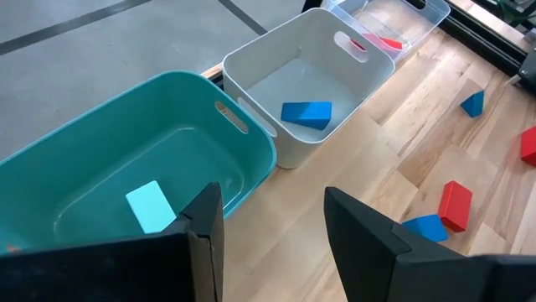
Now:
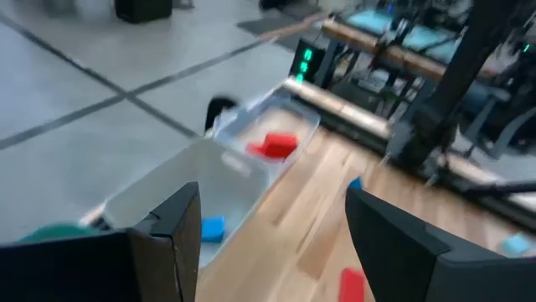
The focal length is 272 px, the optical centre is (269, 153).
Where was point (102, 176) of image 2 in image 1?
[175, 64]
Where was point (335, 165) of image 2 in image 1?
[451, 75]
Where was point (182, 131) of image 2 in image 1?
[252, 27]
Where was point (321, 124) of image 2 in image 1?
[443, 23]
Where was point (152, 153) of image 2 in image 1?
[221, 48]
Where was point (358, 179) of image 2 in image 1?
[478, 96]
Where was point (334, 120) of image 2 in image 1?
[460, 21]
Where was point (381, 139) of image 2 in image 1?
[517, 52]
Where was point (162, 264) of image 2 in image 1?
on the gripper
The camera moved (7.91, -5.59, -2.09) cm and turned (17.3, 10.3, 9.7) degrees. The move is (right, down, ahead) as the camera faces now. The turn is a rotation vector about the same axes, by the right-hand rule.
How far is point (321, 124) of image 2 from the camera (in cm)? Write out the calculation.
Same point in image 1: (443, 23)
Lens distortion: small
Without the rotation = (443, 23) rotated by (-17.3, -10.3, -9.7) degrees = (355, 101)
Shift in x = 355 - 321 = 34 px
Pixels from centre = 355 - 269 = 86 px
Depth = (focal length · move right - pixels from centre · move ahead) / shift = (272 · 7.91 - 86 · (-2.09)) / 34 = (2151.52 - (-179.74)) / 34 = 2331.26 / 34 = 68.6 cm
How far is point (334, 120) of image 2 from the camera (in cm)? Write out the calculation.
Same point in image 1: (460, 21)
Lens distortion: small
Without the rotation = (460, 21) rotated by (-17.3, -10.3, -9.7) degrees = (367, 98)
Shift in x = 367 - 334 = 33 px
Pixels from centre = 367 - 269 = 98 px
Depth = (focal length · move right - pixels from centre · move ahead) / shift = (272 · 7.91 - 98 · (-2.09)) / 33 = (2151.52 - (-204.82)) / 33 = 2356.34 / 33 = 71.4 cm
